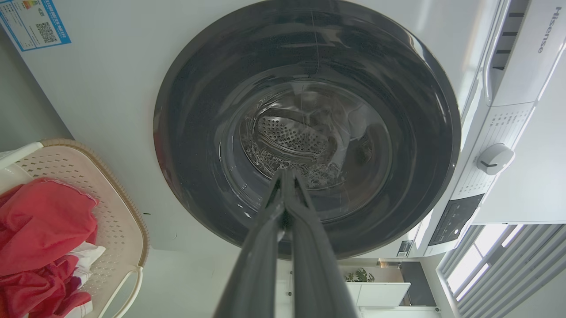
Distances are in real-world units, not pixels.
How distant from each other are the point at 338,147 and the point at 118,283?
494 mm

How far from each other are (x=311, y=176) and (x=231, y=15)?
0.28m

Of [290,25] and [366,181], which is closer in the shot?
[290,25]

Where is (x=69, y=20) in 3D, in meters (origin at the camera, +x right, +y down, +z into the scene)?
(-0.293, -0.204, 0.272)

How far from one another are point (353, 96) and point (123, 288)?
0.54m

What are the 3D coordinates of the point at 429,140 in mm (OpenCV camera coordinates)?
(202, -40, 297)

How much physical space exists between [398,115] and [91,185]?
50.2 cm

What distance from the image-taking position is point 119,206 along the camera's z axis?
38.1 cm

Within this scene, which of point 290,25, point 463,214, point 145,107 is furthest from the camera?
point 463,214

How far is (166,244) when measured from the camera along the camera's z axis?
0.53m

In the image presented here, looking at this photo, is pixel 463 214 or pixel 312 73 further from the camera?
pixel 463 214

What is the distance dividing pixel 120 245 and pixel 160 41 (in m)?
0.38

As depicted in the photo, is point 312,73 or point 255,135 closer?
point 312,73

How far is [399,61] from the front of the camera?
26.5 centimetres

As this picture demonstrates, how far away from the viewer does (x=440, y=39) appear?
0.870ft

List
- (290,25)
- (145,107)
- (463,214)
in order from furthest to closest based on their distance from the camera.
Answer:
(463,214) → (145,107) → (290,25)

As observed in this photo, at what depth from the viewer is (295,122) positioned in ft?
1.15

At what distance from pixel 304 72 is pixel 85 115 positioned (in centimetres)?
36.6

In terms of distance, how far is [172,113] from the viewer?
30.8 centimetres

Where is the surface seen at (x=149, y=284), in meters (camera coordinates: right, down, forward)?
(-0.430, 0.372, 0.675)

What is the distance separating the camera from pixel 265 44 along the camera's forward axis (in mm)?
261

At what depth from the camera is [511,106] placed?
0.33 m

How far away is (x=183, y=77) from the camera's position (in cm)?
28.5
